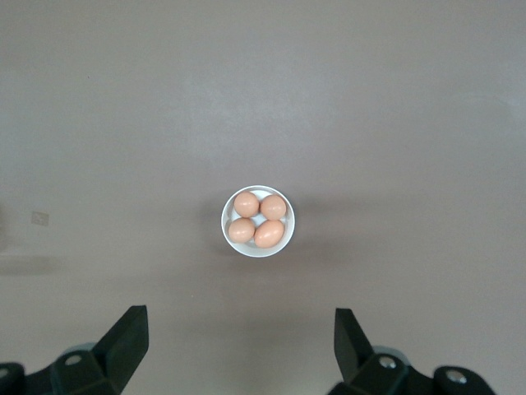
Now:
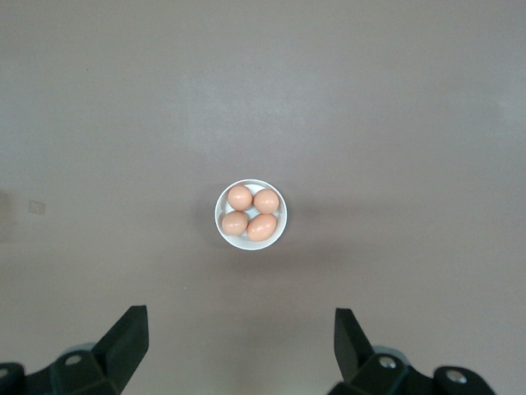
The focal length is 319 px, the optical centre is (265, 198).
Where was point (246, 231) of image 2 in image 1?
[253, 238]
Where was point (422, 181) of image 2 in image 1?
[430, 183]
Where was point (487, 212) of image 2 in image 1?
[497, 213]
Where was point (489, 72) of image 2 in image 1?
[497, 70]
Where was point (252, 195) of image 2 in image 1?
[259, 201]
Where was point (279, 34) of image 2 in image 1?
[283, 37]
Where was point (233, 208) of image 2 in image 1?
[239, 215]
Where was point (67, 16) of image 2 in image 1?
[67, 23]
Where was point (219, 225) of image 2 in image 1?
[226, 233]
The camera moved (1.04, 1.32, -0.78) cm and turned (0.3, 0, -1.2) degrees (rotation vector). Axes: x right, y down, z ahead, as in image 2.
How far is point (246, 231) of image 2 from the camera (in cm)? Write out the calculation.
Match in image 1: (253, 238)
Lens distortion: small
With the camera's turn undone = (253, 238) rotated by (-0.3, 0, 1.2) degrees = (252, 239)
Disparity in y = 239 - 231 = 8 px, too small to triangulate
Depth: about 54.6 cm
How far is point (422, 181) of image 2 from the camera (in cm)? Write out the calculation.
Match in image 1: (430, 183)
Lens distortion: small
With the camera's turn undone = (430, 183) rotated by (-0.3, 0, 1.2) degrees = (430, 188)
Disparity in x = 430 - 422 = 8 px, too small to triangulate
Depth: about 56.5 cm
